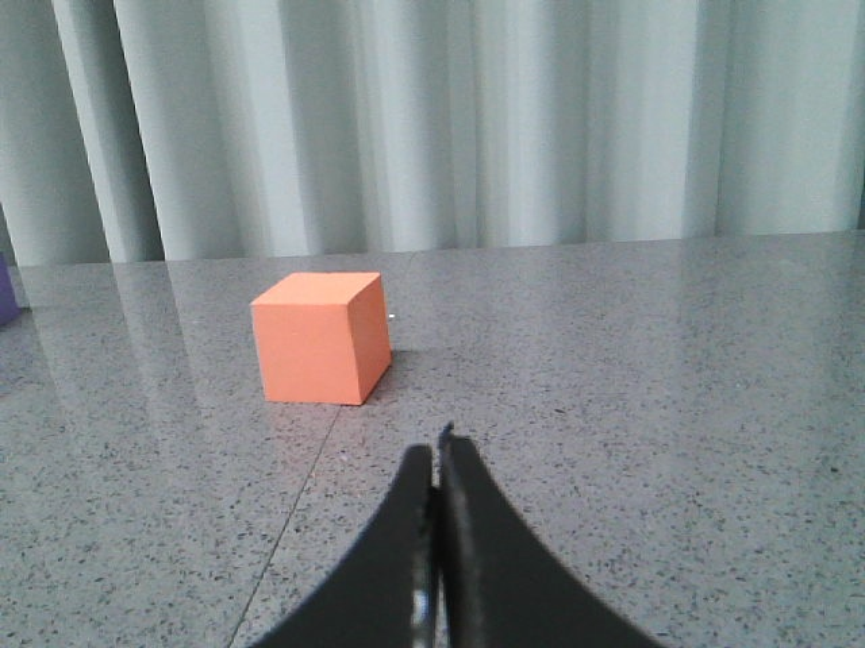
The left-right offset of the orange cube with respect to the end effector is 6 centimetres left.
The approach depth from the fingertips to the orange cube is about 25 centimetres.
